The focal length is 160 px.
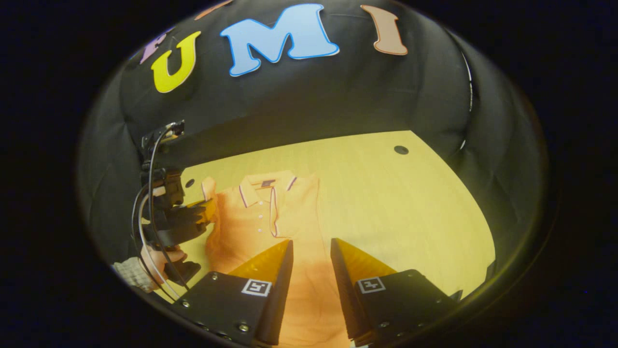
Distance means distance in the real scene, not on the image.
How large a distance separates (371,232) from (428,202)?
185 millimetres

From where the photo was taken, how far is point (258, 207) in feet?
1.271

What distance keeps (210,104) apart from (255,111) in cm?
19.1

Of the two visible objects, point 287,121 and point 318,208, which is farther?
point 287,121

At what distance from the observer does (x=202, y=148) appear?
1.887 feet

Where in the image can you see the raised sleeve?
[209,188]

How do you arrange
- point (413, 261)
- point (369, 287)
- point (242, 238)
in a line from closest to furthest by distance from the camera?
point (369, 287) → point (413, 261) → point (242, 238)

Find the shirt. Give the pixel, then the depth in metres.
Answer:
(250, 217), 0.361 metres

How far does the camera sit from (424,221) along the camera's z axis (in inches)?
10.65

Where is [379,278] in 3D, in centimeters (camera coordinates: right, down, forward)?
(4.2, 6.9, 6.8)

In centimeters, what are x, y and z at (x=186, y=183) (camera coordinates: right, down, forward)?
(-55.9, 2.8, 53.6)

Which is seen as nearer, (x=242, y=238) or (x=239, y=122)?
(x=242, y=238)

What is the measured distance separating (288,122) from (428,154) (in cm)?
55.0

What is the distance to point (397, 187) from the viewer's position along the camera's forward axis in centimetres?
36.6

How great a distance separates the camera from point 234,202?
1.331ft

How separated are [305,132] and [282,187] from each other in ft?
0.932

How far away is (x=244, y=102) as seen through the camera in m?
0.450

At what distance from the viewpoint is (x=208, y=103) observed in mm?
424

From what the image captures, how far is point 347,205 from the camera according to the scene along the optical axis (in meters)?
0.356
